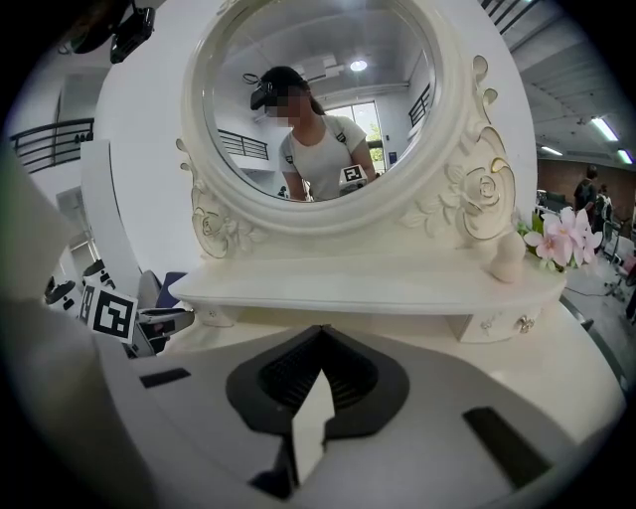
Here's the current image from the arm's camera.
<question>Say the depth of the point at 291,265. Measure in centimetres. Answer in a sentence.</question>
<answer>In this image, the depth of the point at 291,265 is roughly 26.3 cm.</answer>
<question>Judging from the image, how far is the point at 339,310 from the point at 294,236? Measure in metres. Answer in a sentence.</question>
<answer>From the point at 339,310 to the point at 294,236 it is 0.154 m.</answer>
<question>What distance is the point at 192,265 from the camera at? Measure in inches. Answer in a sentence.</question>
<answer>The point at 192,265 is at a depth of 17.7 in.</answer>
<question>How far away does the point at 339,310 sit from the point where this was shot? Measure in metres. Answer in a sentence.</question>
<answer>Relative to the camera, the point at 339,310 sits at a depth of 0.157 m.</answer>
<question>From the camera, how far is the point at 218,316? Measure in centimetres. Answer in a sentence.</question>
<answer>In camera coordinates, the point at 218,316 has a depth of 24.1 cm.</answer>
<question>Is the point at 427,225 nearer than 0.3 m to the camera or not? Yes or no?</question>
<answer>yes</answer>
